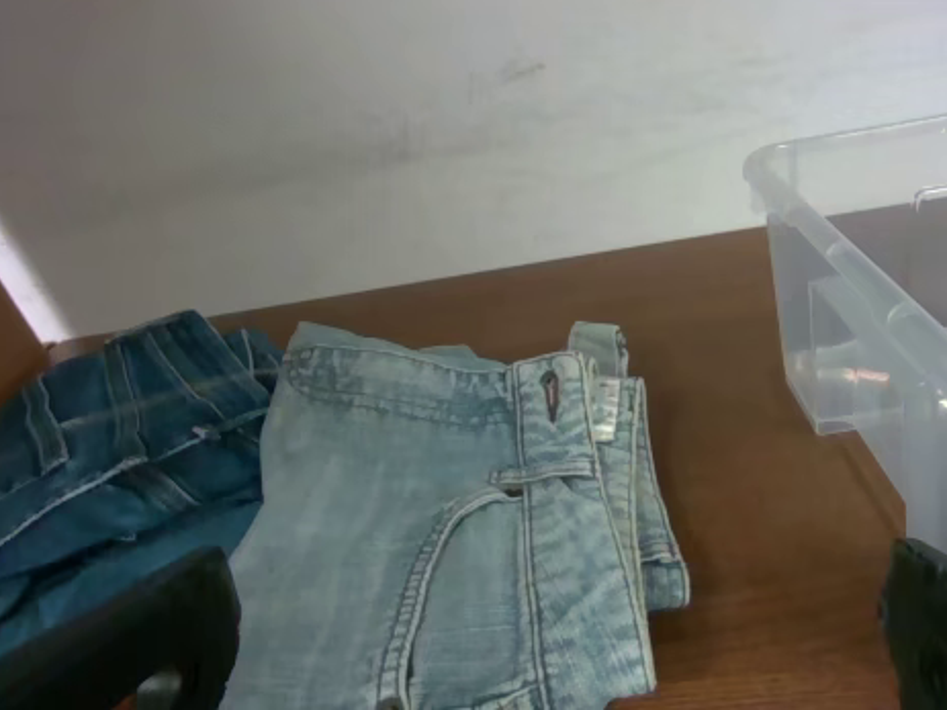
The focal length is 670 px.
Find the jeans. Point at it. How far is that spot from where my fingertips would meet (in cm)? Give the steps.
Where the fingertips would meet: at (559, 579), depth ≈ 9.5 cm
Jeans: at (446, 588), depth ≈ 26.9 cm
Forward = object depth - fingertip depth = 26.9 - 9.5 = 17.4 cm
Right of the fingertips ≈ -4.7 cm
Down from the fingertips ≈ 6.6 cm
Total distance = sqrt(forward^2 + right^2 + down^2) = sqrt(17.4^2 + (-4.7)^2 + 6.6^2) = 19.2 cm
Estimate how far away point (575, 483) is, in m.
0.311
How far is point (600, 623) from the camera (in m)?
0.239
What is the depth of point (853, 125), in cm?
57.1
